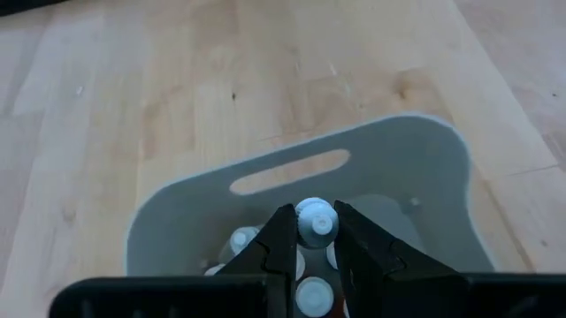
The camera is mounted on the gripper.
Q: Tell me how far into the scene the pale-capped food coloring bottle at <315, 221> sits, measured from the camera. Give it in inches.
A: 3.5 in
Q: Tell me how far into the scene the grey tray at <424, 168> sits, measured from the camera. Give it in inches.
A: 5.2 in
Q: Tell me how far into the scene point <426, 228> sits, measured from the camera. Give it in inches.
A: 5.9 in
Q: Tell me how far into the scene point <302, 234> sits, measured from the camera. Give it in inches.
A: 3.6 in
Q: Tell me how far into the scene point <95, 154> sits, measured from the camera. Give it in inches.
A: 8.8 in
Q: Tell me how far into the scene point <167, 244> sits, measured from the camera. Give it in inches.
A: 5.1 in
